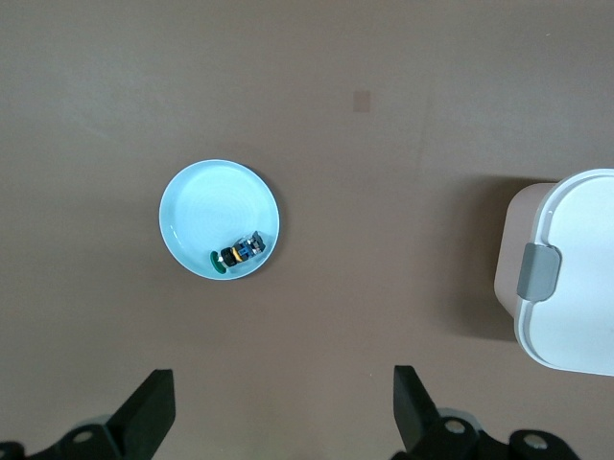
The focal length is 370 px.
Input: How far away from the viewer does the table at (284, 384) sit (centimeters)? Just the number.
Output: 63.0
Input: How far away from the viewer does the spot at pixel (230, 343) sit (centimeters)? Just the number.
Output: 62.2
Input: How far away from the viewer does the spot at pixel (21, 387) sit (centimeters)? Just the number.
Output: 66.5
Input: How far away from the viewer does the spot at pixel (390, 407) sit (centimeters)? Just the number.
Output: 62.6
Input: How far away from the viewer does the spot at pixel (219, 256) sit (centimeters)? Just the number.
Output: 57.5
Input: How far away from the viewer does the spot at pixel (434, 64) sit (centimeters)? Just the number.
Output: 51.9
